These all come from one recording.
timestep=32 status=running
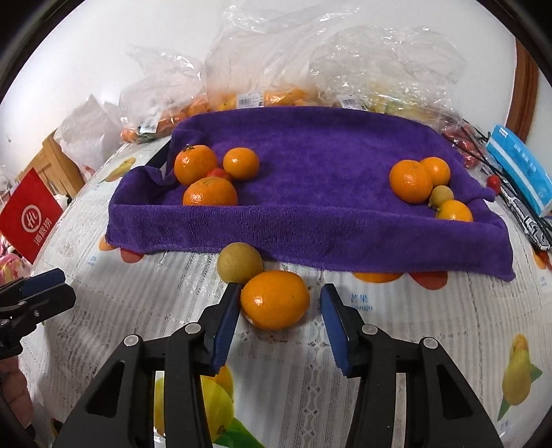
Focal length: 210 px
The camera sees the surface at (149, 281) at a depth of 13.7 cm.
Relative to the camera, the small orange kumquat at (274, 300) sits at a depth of 9.9 cm.
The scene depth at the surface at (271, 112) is 25.1 cm.
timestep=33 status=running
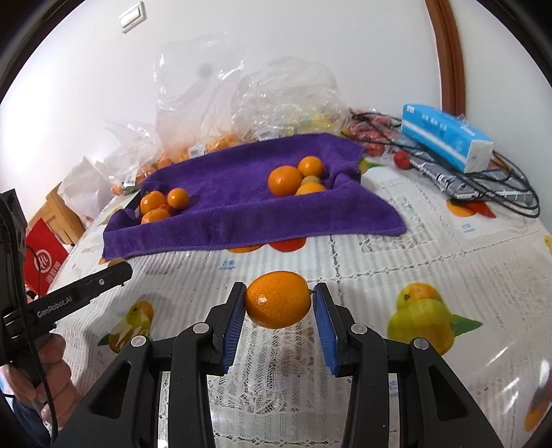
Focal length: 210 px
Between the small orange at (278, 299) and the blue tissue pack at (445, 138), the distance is 31.6 cm.
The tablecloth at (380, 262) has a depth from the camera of 15.9 cm.
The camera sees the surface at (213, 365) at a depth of 6.3 cm.
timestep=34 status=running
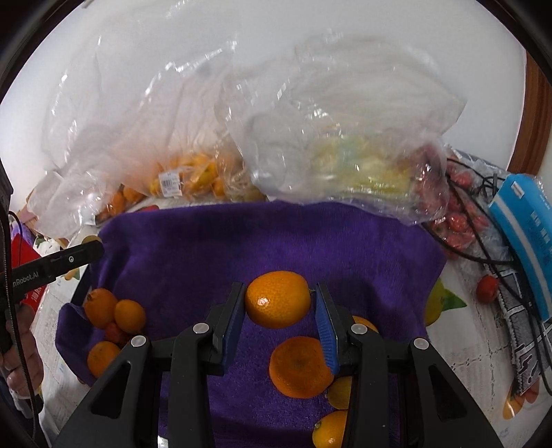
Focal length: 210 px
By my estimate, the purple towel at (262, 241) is 20.3 cm from the camera.
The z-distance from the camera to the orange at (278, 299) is 10.1 cm.
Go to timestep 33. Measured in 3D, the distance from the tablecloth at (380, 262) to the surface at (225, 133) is 39.3 cm.
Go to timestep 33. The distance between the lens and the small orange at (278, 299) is 9.9 cm.
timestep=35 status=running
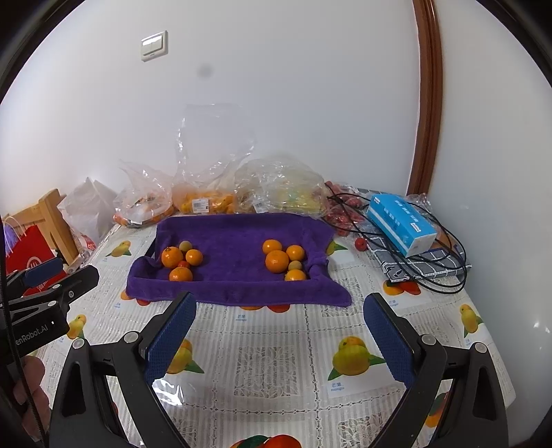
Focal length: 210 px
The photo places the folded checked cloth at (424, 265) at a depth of 35.0 cm.
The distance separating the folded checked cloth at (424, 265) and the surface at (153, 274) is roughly 53.2 cm.
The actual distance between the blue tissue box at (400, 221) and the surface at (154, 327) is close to 42.8 cm.
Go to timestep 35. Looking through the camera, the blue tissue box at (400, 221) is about 37.7 cm away.
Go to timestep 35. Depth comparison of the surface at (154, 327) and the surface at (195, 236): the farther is the surface at (195, 236).
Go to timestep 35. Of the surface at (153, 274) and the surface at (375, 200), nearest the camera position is the surface at (153, 274).
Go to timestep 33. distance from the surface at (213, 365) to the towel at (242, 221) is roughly 14.6 cm
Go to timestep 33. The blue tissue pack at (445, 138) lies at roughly 21.4 cm from the camera.
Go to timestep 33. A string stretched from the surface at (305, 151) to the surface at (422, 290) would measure 27.3 cm.
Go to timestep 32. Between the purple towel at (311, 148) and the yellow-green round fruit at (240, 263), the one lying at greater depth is the purple towel.
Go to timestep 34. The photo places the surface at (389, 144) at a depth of 12.6 cm.
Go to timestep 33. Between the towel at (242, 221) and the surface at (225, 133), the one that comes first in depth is the towel at (242, 221).
